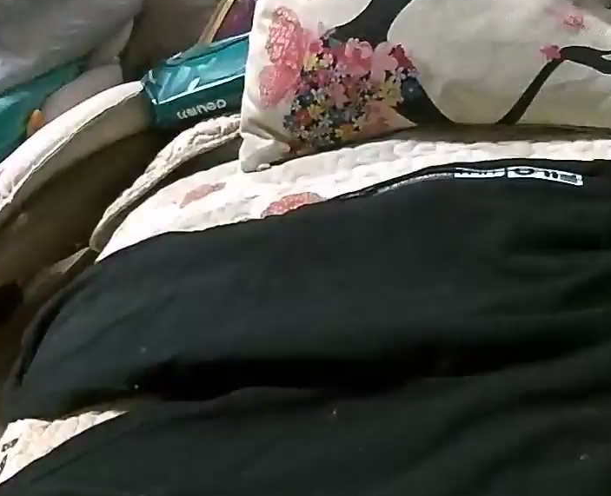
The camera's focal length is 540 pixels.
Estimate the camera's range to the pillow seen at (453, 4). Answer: 0.383 m.
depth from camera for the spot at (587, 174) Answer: 0.290 m.
